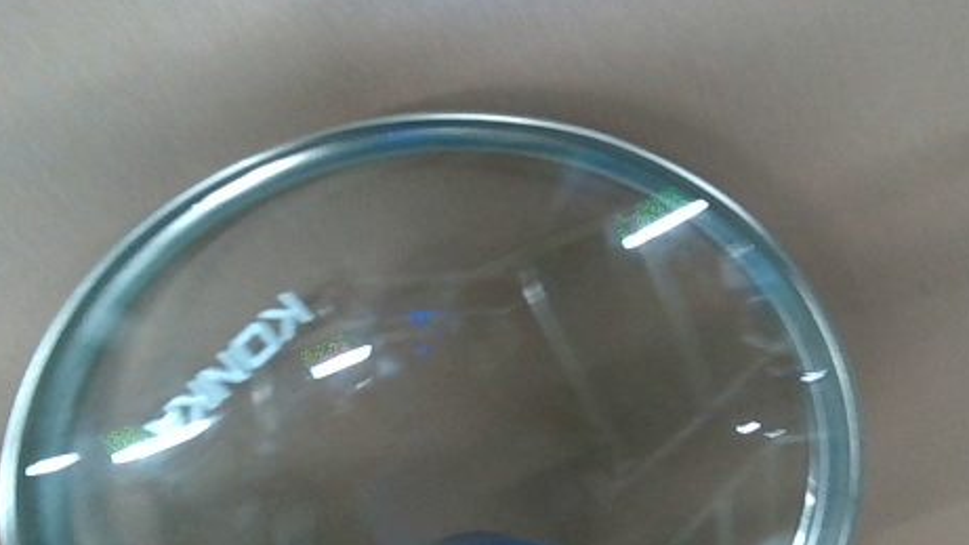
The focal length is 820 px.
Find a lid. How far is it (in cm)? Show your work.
Location: (406, 333)
Opposite edges: (4, 446), (849, 392)
Size in the image = √((849 − 4)² + (446 − 392)²) = 847 px
Real size ≈ 17.5 cm
Distance = focal length × real size ÷ size in the image = 820 × 17.5 ÷ 847 = 16.9 cm
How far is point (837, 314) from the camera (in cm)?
17.0
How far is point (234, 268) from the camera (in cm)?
15.5
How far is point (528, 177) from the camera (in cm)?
15.3
